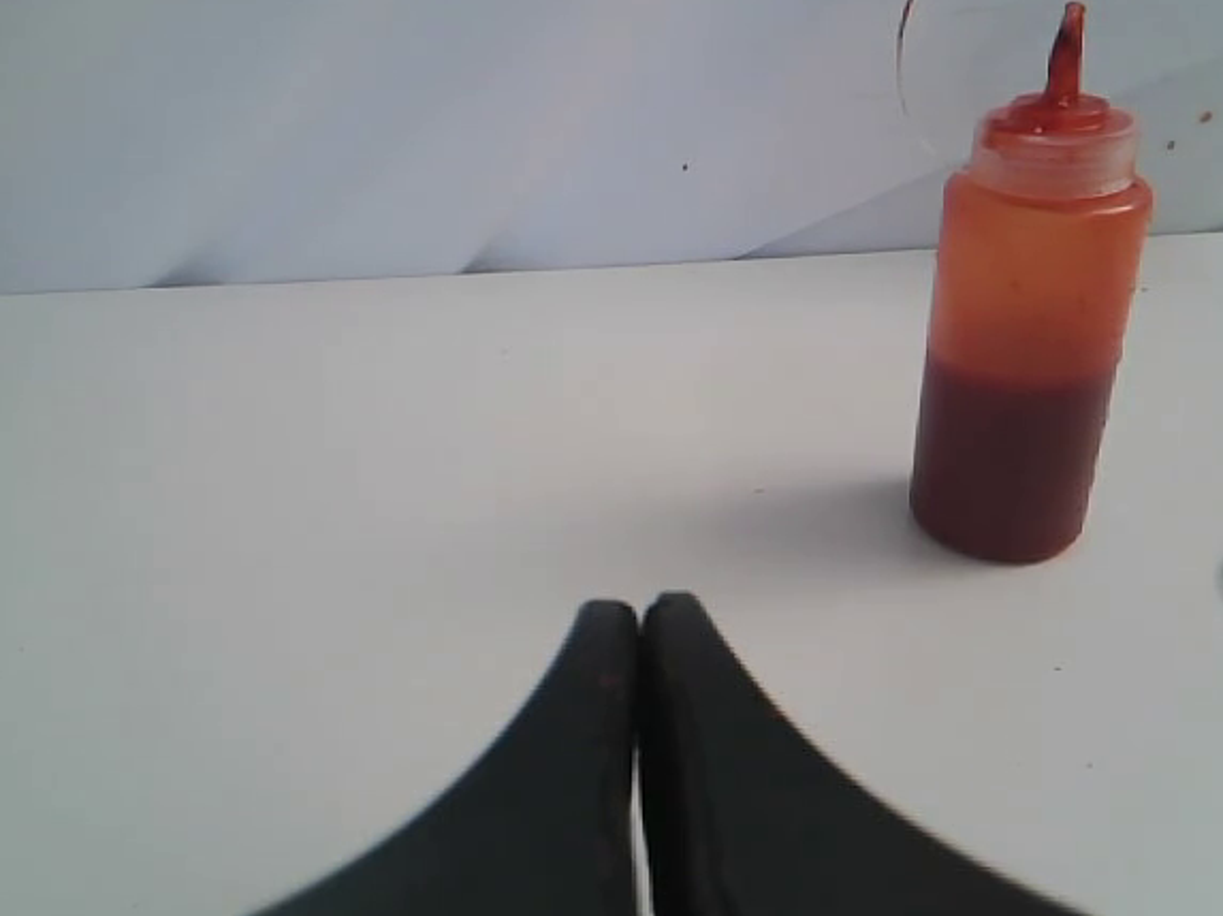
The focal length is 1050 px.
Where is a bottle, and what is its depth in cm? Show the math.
Position in the image: (1027, 314)
Edges: (971, 556), (1084, 40)
Size in pixels = sqrt((1084 - 971)^2 + (556 - 40)^2) = 528 px
True size: about 19.9 cm
Depth = focal length * true size / size in pixels = 1050 * 19.9 / 528 = 39.6 cm
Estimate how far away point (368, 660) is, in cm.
39.7
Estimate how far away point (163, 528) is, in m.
0.475
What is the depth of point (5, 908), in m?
0.314
